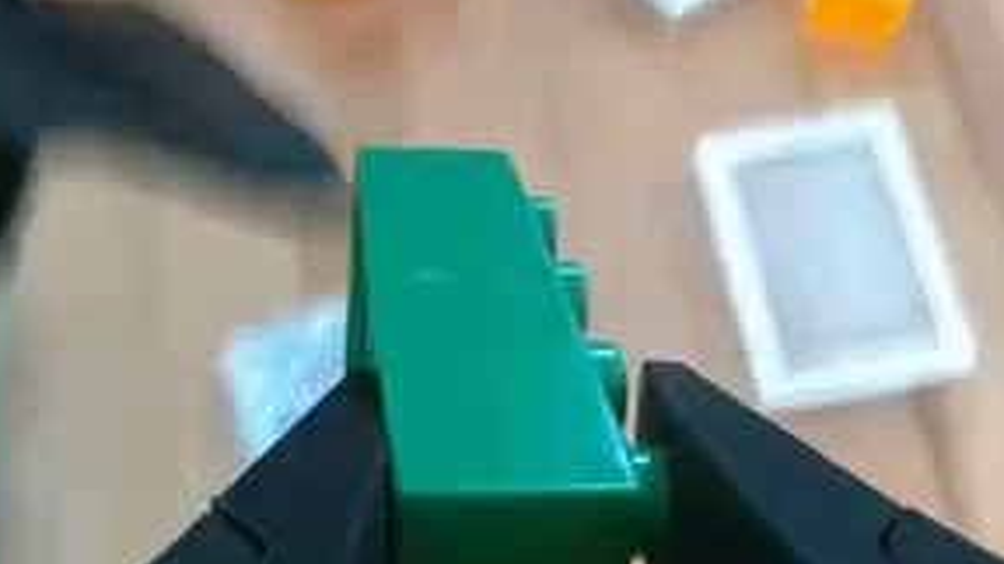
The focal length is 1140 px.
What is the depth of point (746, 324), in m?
0.350
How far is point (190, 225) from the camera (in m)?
0.402
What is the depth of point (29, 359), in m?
0.389
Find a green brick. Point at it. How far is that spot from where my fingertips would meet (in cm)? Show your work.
Where the fingertips would meet: pixel (516, 406), depth ≈ 11.0 cm
Green brick: pixel (488, 425), depth ≈ 9.0 cm
Ahead = object depth - fingertip depth = 9.0 - 11.0 = -2.0 cm
Right of the fingertips ≈ -0.4 cm
Down from the fingertips ≈ -0.2 cm
Distance = sqrt(ahead^2 + right^2 + down^2) = sqrt((-2.0)^2 + (-0.4)^2 + (-0.2)^2) = 2.0 cm
